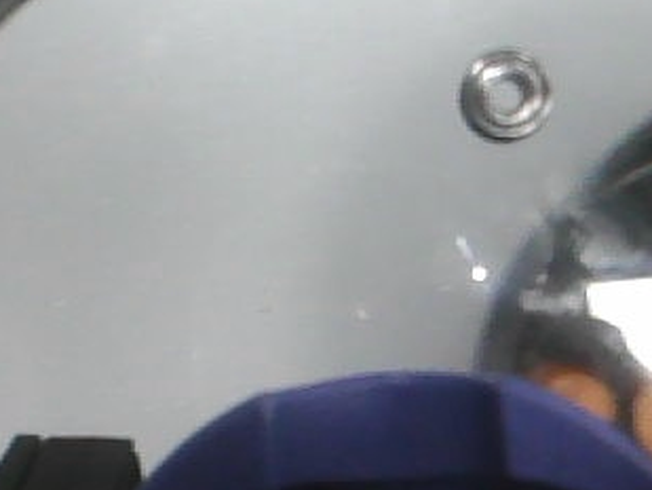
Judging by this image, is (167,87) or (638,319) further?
(167,87)

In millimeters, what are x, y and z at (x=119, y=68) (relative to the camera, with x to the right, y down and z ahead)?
(-60, -51, 311)

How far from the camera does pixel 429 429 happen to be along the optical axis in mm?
78

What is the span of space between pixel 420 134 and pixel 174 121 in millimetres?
73

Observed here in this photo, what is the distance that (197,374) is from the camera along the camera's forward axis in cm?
30.6

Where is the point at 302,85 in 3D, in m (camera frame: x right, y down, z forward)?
(-0.007, -0.047, 0.309)

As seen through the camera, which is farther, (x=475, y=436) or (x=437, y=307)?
(x=437, y=307)

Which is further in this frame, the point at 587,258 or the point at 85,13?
the point at 85,13

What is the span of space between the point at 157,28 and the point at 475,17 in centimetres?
9.4

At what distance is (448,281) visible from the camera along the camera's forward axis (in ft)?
0.999

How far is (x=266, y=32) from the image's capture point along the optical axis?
1.016 ft

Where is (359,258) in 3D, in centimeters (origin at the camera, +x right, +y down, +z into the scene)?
(1.0, 0.4, 30.6)

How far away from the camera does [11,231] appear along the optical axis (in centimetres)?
31.0

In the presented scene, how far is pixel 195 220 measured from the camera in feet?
1.011

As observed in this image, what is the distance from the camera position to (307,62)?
1.013 feet

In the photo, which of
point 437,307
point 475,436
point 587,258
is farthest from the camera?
point 437,307

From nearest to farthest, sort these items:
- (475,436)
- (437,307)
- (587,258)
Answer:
1. (475,436)
2. (587,258)
3. (437,307)

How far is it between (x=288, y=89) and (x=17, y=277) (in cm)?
9.6

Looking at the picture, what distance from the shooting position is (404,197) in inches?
12.05

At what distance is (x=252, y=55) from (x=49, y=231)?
0.078 m

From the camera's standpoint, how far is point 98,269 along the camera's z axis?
0.309 meters

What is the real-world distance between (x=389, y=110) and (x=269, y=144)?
37 millimetres
